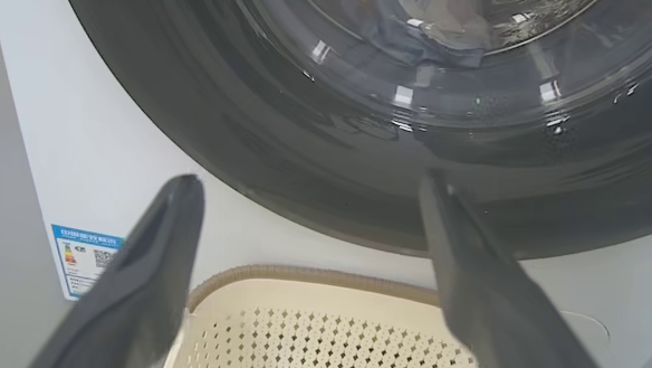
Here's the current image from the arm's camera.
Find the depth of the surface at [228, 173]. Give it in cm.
37 centimetres
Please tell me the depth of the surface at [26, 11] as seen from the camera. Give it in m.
0.34 metres
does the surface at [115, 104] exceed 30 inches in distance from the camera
no
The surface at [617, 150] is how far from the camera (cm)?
33 centimetres
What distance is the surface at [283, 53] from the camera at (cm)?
34 centimetres
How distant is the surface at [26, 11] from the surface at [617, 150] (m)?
0.38 metres
